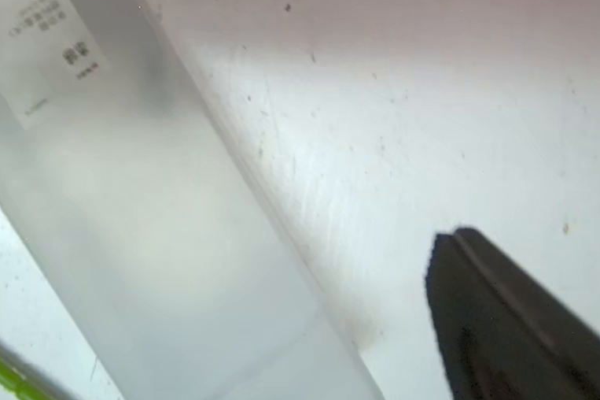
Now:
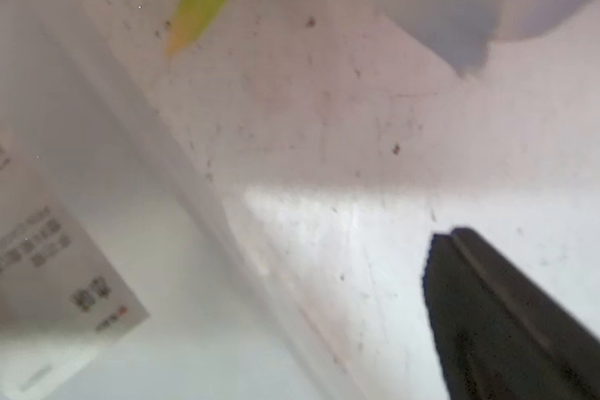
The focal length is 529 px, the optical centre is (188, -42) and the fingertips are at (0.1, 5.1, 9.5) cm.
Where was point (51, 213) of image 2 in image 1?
out of view
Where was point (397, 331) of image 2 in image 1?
[287, 142]
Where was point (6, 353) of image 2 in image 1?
[18, 87]
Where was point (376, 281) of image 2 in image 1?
[272, 103]
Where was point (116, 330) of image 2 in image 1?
[90, 78]
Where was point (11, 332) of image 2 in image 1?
[22, 73]
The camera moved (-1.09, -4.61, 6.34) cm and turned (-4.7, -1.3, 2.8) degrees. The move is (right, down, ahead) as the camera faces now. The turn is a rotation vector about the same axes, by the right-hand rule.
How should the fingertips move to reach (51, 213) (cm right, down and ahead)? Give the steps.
Match in image 1: out of view, so can't triangulate
Depth by eye ≈ 10.3 cm
Right of the camera ≈ -2.7 cm
Down from the camera ≈ 4.6 cm
Offset = (right, down, depth) − fingertips = (-2.7, 4.6, 10.3) − (0.1, 5.1, 9.5) = (-2.8, -0.5, 0.8) cm
Between the fingers? maybe
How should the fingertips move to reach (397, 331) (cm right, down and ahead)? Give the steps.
Match in image 1: (287, 142)
Lens distortion: small
Corrected for the turn = (287, 142) rotated by (4.7, 1.3, -2.8) degrees = (305, 90)
Parallax in y = 90 − 331 = -241 px
Pixels from centre = 90 − (-42) = 132 px
Depth = (focal length × move down − pixels from centre × move ahead) ÷ parallax = (529 × (-4.61) − 132 × 6.34) ÷ (-241) = (-2438.69 − 836.88) ÷ (-241) = -3275.57 ÷ (-241) = 13.6 cm
Right of the camera ≈ 5.4 cm
Down from the camera ≈ 8.9 cm
Offset = (right, down, depth) − fingertips = (5.4, 8.9, 13.6) − (0.1, 5.1, 9.5) = (5.3, 3.8, 4.1) cm
Between the fingers? no
